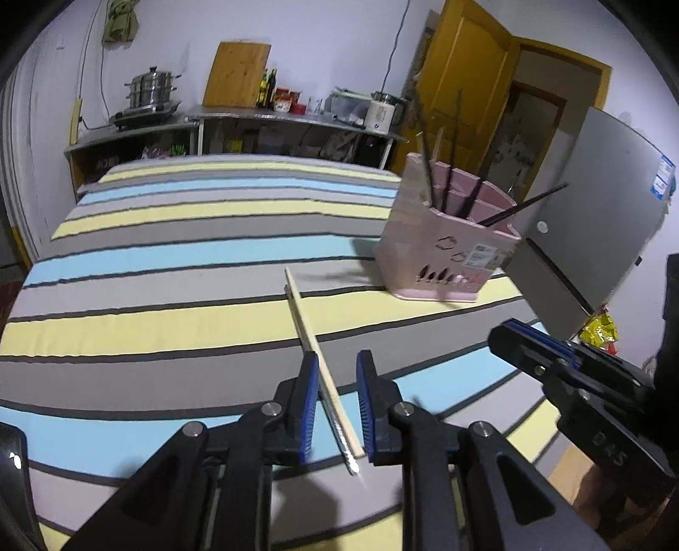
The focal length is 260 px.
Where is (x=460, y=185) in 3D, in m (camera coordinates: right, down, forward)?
(0.163, -0.137, 0.294)

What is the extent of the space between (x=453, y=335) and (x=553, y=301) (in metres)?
0.996

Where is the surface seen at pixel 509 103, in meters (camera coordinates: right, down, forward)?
(2.197, -2.374, 2.081)

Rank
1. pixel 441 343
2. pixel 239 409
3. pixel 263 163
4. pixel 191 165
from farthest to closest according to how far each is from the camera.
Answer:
pixel 263 163
pixel 191 165
pixel 441 343
pixel 239 409

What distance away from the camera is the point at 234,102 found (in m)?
1.117

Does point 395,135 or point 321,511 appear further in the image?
point 395,135

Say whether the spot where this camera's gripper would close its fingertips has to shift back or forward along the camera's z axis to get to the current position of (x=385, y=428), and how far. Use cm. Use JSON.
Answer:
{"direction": "back", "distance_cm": 5.8}

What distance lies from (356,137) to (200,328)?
160.8cm

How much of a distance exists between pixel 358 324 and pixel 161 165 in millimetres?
531

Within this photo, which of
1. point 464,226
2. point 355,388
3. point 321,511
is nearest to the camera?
point 321,511

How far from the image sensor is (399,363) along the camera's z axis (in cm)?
22.3

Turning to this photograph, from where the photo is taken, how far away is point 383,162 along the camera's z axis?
4.434ft

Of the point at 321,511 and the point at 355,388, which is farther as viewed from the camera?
the point at 355,388

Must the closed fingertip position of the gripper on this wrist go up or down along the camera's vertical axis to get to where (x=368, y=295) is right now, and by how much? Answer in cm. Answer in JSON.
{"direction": "up", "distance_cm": 3.0}

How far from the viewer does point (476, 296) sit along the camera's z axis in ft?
1.053

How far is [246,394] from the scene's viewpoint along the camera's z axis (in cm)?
17.2

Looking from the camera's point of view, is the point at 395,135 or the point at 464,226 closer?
the point at 464,226

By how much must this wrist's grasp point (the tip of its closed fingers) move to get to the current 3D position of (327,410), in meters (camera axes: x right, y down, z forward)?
(-0.006, 0.054, 0.049)

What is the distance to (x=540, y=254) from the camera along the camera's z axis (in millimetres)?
893

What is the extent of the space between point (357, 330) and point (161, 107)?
4.248 feet

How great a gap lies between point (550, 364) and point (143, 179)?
1.978ft

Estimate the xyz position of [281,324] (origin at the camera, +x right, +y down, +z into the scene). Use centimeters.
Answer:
(-4.8, 2.9, 22.6)

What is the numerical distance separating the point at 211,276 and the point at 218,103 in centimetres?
146.9

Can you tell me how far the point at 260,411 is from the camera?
3.00 inches

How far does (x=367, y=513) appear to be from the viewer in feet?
0.413

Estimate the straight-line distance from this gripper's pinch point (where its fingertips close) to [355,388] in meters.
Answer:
0.081

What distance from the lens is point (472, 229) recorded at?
23.2cm
